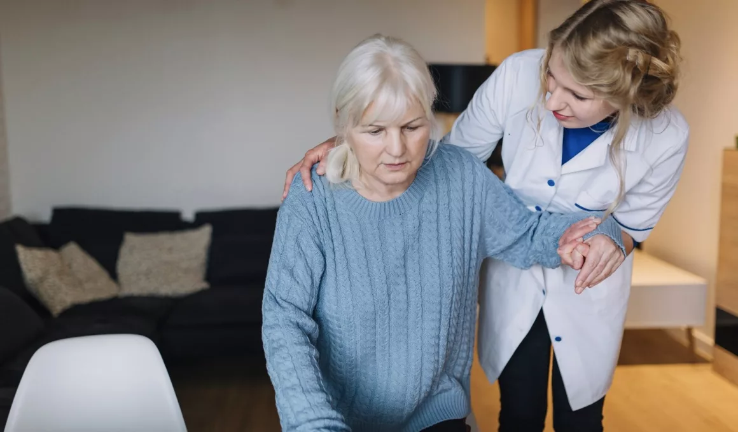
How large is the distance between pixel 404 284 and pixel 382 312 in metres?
0.07

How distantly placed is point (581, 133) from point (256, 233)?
8.61 ft

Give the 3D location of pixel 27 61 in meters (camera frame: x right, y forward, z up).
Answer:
(-2.05, 4.18, 0.93)

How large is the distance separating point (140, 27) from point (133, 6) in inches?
5.2

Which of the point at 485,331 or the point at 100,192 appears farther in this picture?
the point at 100,192

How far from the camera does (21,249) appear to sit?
3514 millimetres

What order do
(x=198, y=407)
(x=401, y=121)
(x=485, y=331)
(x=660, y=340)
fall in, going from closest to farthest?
(x=401, y=121) < (x=485, y=331) < (x=198, y=407) < (x=660, y=340)

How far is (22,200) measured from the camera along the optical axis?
14.1 feet

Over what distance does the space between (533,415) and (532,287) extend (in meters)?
0.36

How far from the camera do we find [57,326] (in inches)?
127

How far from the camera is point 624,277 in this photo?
186cm

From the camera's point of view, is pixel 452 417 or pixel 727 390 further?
pixel 727 390

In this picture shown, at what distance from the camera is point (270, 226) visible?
13.4 ft

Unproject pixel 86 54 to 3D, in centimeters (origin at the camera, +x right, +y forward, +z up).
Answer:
(-170, 420, 97)

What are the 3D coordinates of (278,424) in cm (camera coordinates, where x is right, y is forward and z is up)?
(-39, 302, -90)

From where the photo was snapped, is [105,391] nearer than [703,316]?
Yes

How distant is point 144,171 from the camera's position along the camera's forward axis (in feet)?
14.2

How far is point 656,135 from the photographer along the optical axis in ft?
5.44

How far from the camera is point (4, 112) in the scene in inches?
166

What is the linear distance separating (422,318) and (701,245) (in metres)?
3.24

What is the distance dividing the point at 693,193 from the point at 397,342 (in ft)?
11.0

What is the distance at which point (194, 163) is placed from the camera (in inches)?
171

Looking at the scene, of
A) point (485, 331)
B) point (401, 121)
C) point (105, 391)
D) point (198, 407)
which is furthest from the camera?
point (198, 407)
